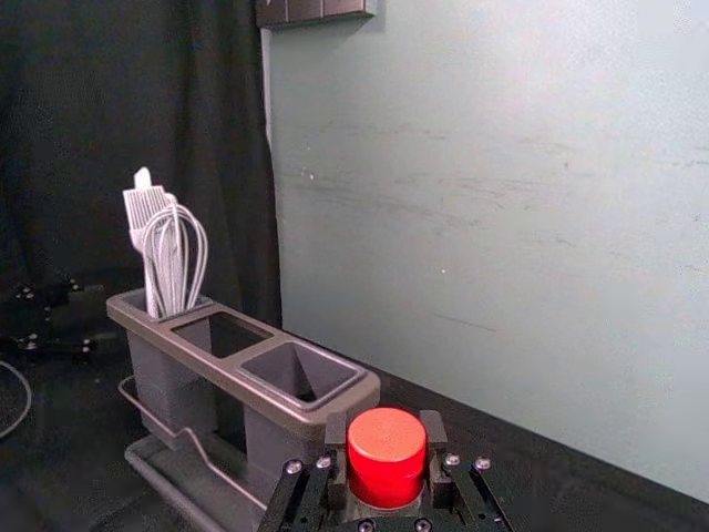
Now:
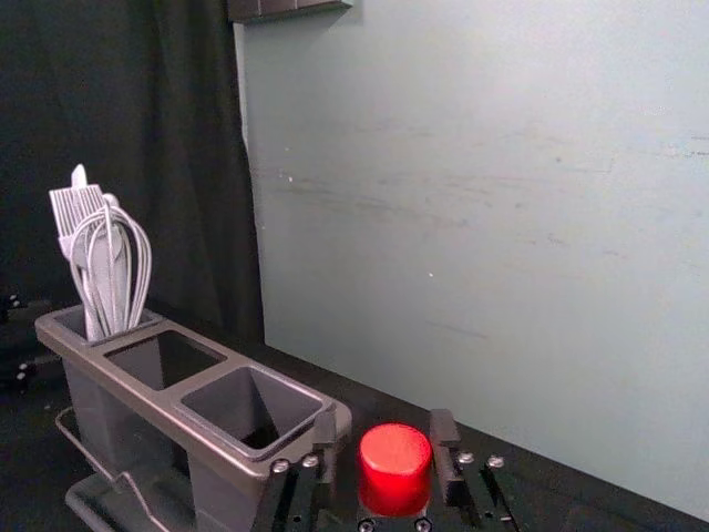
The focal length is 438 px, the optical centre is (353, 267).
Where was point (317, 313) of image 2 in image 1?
[333, 304]
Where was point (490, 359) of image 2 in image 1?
[497, 351]
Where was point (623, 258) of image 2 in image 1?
[624, 259]
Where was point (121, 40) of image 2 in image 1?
[157, 45]
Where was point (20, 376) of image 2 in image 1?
[85, 349]
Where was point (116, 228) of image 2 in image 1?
[179, 224]
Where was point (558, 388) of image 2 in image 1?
[561, 380]
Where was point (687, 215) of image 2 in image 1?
[685, 220]
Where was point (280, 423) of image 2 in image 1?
[321, 387]
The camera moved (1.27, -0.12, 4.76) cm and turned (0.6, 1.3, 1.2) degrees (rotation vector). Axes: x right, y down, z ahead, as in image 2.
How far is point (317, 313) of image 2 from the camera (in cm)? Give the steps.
Same point in image 1: (333, 304)
Lens distortion: small
Without the rotation = (333, 304) rotated by (-0.6, -1.3, -1.2) degrees = (324, 309)
Disparity in x = 324 - 317 = 7 px, too small to triangulate
Depth by eye ≈ 94.4 cm
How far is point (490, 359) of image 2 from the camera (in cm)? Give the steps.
Same point in image 1: (497, 351)
Lens distortion: small
Without the rotation = (497, 351) rotated by (-0.6, -1.3, -1.2) degrees = (488, 352)
Disparity in y = 352 - 359 = -7 px, too small to triangulate
Depth by eye ≈ 73.7 cm
